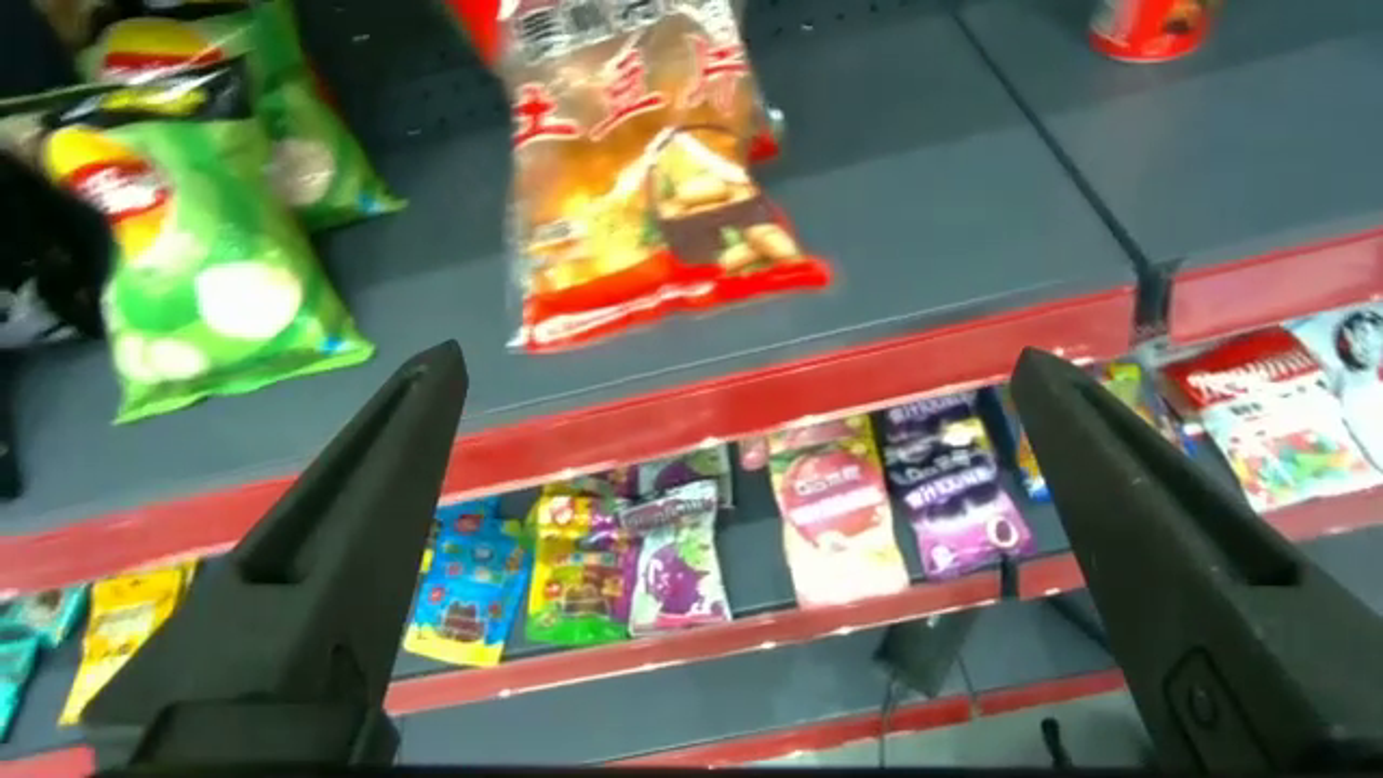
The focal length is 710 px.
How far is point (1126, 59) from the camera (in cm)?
46.3
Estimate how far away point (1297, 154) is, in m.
0.391
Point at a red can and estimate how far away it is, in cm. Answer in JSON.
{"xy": [1146, 31], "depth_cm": 44.5}
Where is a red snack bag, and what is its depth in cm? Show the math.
Position in the image: (1256, 387)
Endpoints: (1224, 453), (1330, 391)
Apparent span = √((1330 − 1224)² + (453 − 391)²) = 123 px
True span ≈ 11.9 cm
Depth = focal length × true span / apparent span = 710 × 11.9 / 123 = 68.7 cm
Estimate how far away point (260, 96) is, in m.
0.462
